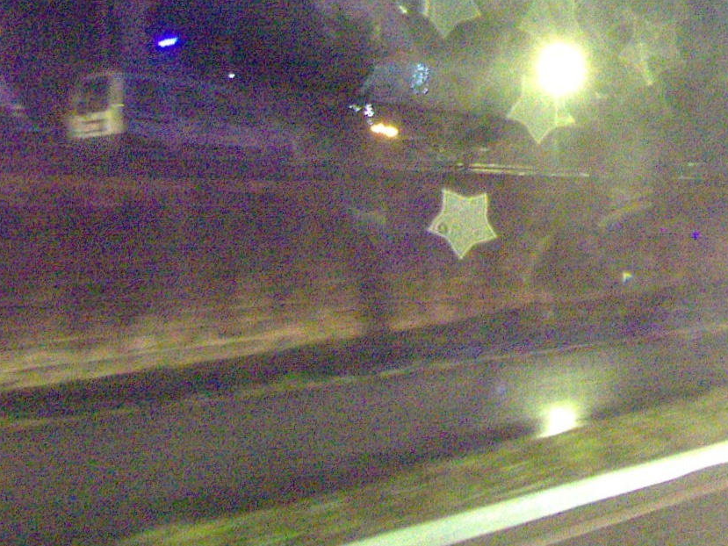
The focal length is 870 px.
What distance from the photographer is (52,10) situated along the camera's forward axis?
31.8 meters

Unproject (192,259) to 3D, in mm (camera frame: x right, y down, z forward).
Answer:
(-1904, -163, 10508)

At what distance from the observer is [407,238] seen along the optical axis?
43.5 ft

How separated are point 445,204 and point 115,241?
5784 mm

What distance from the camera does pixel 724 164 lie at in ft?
78.5

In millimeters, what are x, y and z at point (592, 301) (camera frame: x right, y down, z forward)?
(4426, 553, 16561)

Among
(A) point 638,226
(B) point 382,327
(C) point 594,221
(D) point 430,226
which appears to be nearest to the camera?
(B) point 382,327

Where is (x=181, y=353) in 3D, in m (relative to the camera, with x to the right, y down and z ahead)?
(-1.96, 0.84, 10.31)

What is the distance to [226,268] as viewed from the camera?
10.8 meters

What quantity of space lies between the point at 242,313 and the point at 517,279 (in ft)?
20.1

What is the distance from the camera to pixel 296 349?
37.6 feet

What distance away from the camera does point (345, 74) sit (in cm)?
3283

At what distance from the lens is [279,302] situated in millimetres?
11400

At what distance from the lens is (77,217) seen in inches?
376

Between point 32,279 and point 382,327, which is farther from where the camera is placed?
point 382,327

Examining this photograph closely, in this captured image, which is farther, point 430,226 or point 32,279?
point 430,226

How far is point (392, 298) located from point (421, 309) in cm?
74

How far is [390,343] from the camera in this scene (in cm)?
1125

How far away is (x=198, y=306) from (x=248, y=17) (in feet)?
83.2

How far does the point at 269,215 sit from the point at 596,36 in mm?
59758

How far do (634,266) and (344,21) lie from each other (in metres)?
19.4

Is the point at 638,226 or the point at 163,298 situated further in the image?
the point at 638,226

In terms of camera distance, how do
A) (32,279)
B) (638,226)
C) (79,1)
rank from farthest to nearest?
(79,1) > (638,226) > (32,279)
